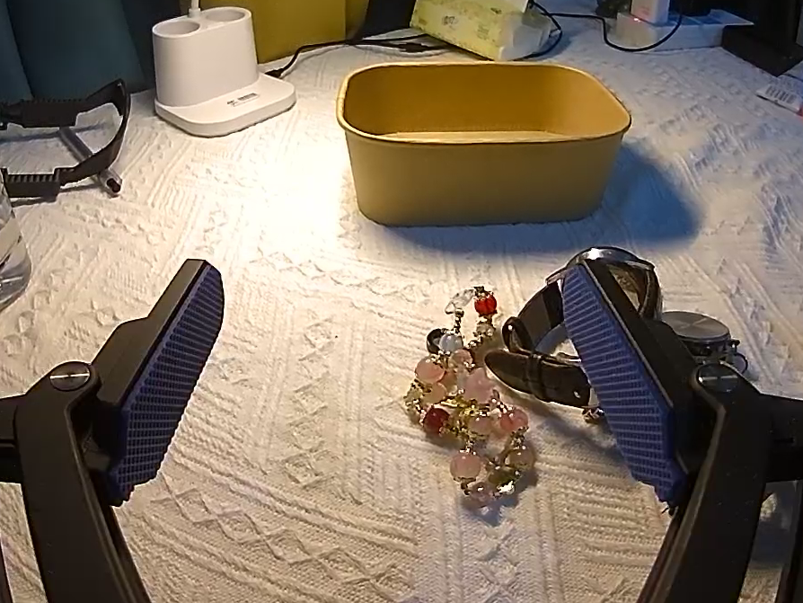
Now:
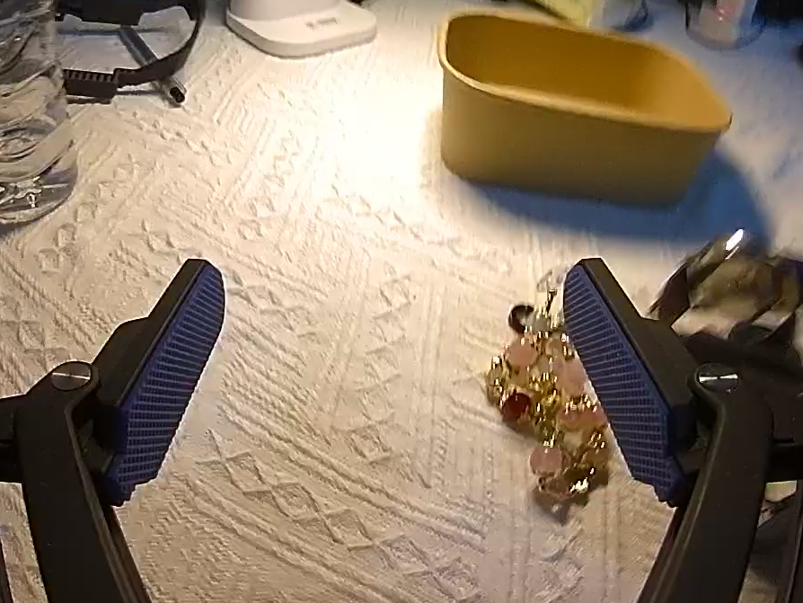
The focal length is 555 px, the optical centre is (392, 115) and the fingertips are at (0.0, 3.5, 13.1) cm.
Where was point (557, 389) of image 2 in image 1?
[473, 401]
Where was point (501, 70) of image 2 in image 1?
[403, 117]
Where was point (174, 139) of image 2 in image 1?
[114, 226]
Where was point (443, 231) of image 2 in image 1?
[361, 274]
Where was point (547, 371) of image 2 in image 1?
[460, 385]
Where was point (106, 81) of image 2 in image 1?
[48, 181]
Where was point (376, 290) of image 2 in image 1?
[301, 335]
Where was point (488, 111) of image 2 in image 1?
[389, 158]
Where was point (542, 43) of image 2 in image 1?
[443, 84]
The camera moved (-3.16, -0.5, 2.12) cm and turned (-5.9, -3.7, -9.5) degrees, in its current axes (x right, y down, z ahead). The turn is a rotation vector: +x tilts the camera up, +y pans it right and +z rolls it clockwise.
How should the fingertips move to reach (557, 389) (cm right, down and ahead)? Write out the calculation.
Match in image 1: (473, 401)
Lens distortion: too large to triangulate
Depth by eye ≈ 17.1 cm
Right of the camera ≈ 5.8 cm
Down from the camera ≈ 9.6 cm
From the fingertips = (right, down, depth) − fingertips = (5.8, 9.6, 17.1) − (0.0, 3.5, 13.1) = (5.8, 6.1, 4.0) cm
Between the fingers? no
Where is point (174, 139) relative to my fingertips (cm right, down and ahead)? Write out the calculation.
Match in image 1: (114, 226)
Lens distortion: too large to triangulate
Depth by eye ≈ 28.0 cm
Right of the camera ≈ -11.6 cm
Down from the camera ≈ 1.3 cm
From the fingertips = (right, down, depth) − fingertips = (-11.6, 1.3, 28.0) − (0.0, 3.5, 13.1) = (-11.6, -2.2, 14.9) cm
Between the fingers? no
